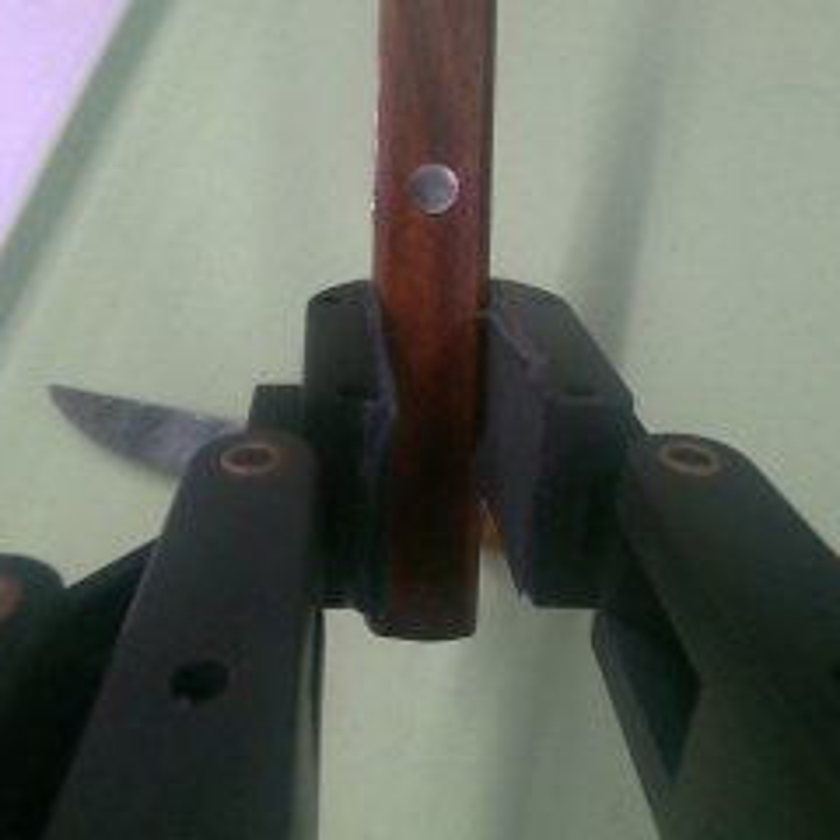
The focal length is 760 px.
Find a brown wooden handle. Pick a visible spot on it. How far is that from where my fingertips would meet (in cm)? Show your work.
Where the fingertips would meet: pixel (411, 387), depth ~ 10.8 cm
Brown wooden handle: pixel (435, 257), depth ~ 9.0 cm
Forward = object depth - fingertip depth = 9.0 - 10.8 = -1.8 cm
Right of the fingertips ~ 0.2 cm
Down from the fingertips ~ -1.5 cm
Straight-line distance = sqrt(forward**2 + right**2 + down**2) = sqrt((-1.8)**2 + 0.2**2 + (-1.5)**2) = 2.4 cm
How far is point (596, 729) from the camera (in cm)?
13.9
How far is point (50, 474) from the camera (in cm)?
17.8
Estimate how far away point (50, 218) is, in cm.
19.9
